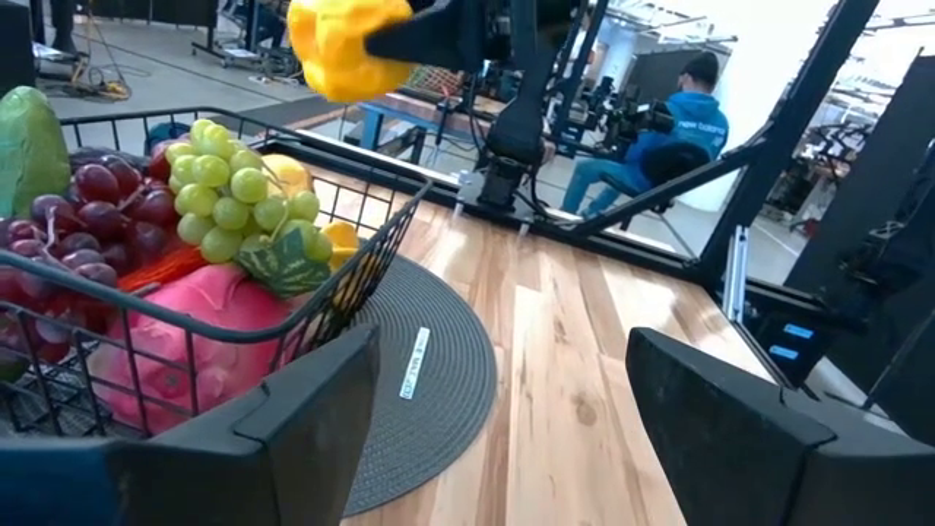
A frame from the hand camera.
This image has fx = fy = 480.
How far forward of the tool tip is the small white label @ [417, 358], along the tool axis? No need to be exact.

25 centimetres

How far forward of the tool tip is the pink dragon fruit @ [212, 294], along the tool axis? No need to be exact.

13 centimetres

Before grasping, in my camera's picture, do I need to go up or down to point straight at the small white label @ [417, 358]?

Down

what sideways move puts the gripper in line with the small white label @ [417, 358]? No need to be exact.

Left by 6 centimetres

What is the lateral distance, with direction, from the gripper tips to the pink dragon fruit @ [212, 294]? No need to be exact.

Left by 14 centimetres

